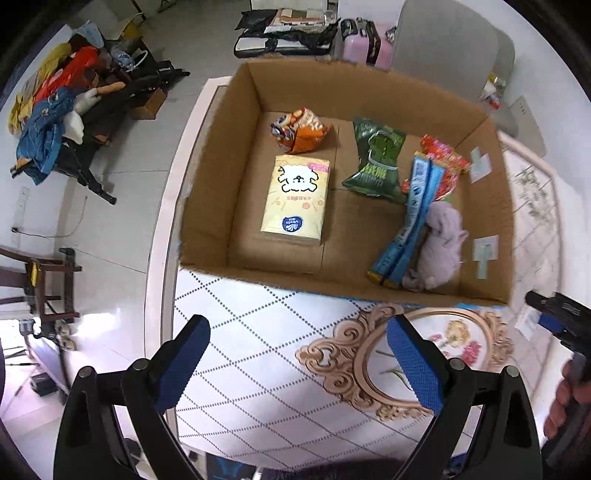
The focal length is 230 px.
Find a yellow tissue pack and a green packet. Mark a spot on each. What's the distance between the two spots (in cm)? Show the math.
Yellow tissue pack: pixel (298, 189), depth ≈ 23.4 cm
Green packet: pixel (378, 142), depth ≈ 24.3 cm
Gap across the image ≈ 12.0 cm
Depth gap = 24.3 − 23.4 = 0.9 cm
Distance = √(gap across the image² + depth gap²) = √(12.0² + 0.9²) = 12.0 cm
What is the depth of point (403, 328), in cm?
9.3
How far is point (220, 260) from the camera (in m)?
0.258
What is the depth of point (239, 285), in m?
0.286
